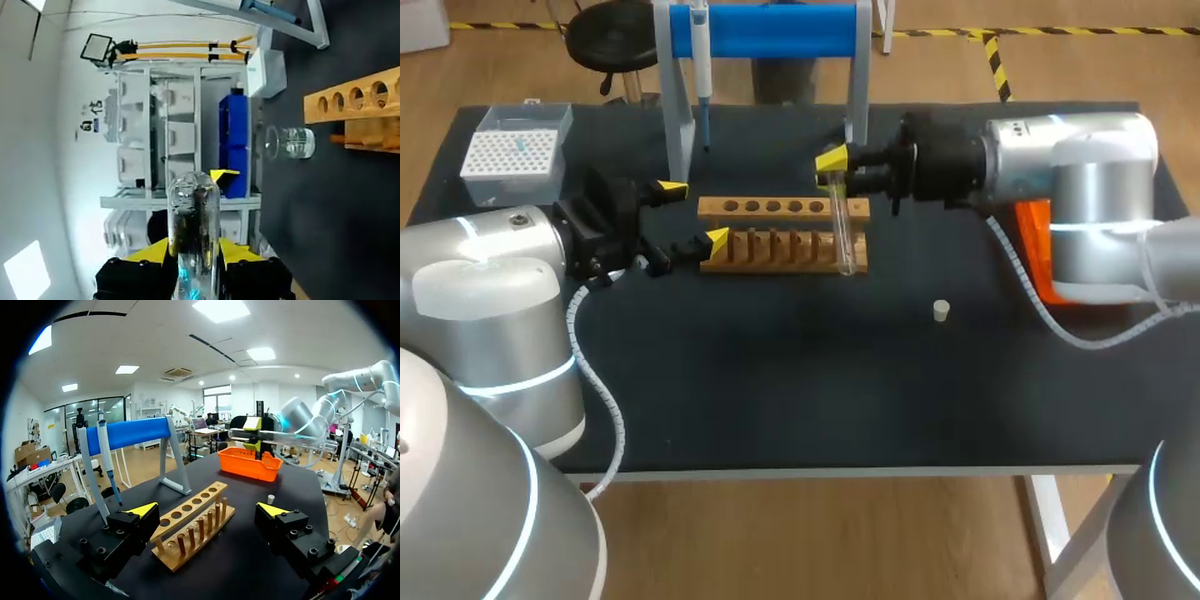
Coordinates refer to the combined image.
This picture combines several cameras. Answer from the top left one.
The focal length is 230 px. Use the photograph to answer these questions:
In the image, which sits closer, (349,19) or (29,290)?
(349,19)

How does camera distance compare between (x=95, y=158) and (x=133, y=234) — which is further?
(x=95, y=158)

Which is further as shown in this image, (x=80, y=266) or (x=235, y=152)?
(x=80, y=266)

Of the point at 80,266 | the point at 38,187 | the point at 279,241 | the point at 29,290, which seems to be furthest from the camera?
the point at 80,266

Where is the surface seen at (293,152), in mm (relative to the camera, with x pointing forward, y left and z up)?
(389, -173, -3)

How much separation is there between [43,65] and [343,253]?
9.226ft

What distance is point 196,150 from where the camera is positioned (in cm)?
180.0

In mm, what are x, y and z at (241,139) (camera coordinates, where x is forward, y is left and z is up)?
(1782, -332, 87)

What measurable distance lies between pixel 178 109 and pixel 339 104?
1.625 meters

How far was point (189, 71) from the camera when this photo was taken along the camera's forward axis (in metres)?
2.174

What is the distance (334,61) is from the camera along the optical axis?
29.9 centimetres

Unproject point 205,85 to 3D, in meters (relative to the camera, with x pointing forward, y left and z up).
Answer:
(2.316, -0.057, 0.677)

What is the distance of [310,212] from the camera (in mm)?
396

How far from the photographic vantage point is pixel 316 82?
1.207ft

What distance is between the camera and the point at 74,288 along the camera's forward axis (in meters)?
2.335

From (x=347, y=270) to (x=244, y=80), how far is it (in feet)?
5.869

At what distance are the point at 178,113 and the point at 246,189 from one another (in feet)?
2.752

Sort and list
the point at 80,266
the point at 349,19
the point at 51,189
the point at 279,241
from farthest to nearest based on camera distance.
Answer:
the point at 80,266 → the point at 51,189 → the point at 279,241 → the point at 349,19

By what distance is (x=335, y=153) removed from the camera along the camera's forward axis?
0.318 m

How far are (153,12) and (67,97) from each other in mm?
1432

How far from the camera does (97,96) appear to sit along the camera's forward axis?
7.583ft

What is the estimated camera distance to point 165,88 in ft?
5.550

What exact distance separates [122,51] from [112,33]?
0.802 m
